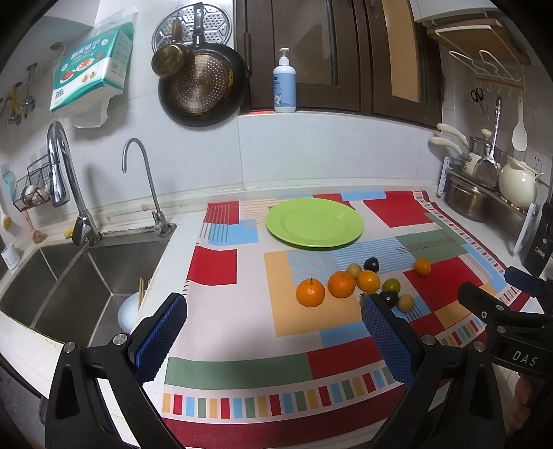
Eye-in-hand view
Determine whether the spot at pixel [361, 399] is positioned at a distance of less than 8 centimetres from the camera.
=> no
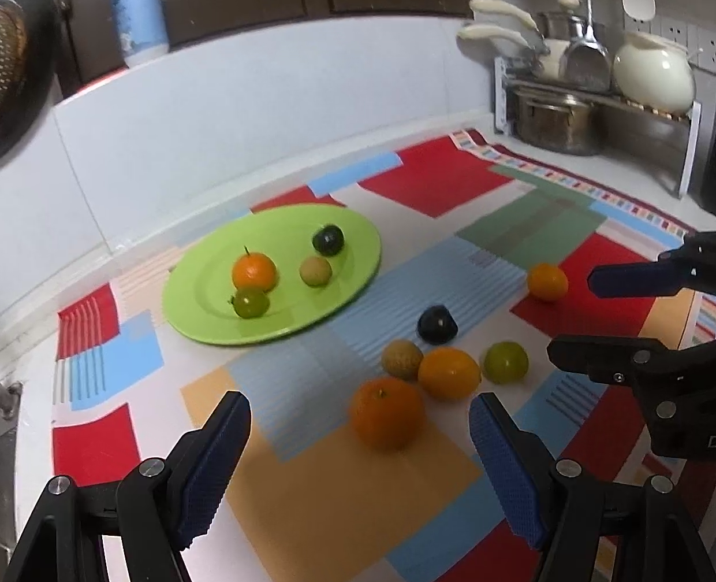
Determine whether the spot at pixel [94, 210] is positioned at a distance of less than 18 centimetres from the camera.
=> no
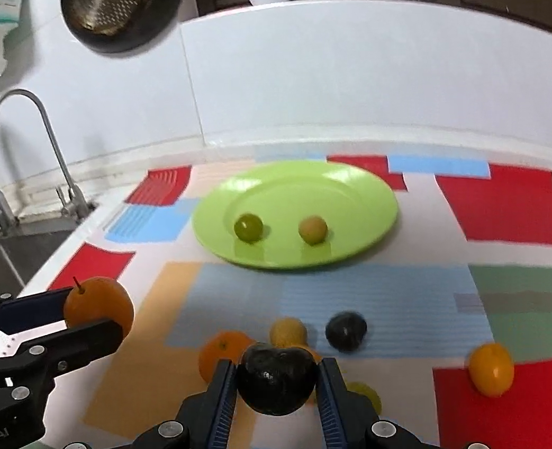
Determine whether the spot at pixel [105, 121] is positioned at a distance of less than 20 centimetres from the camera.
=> no
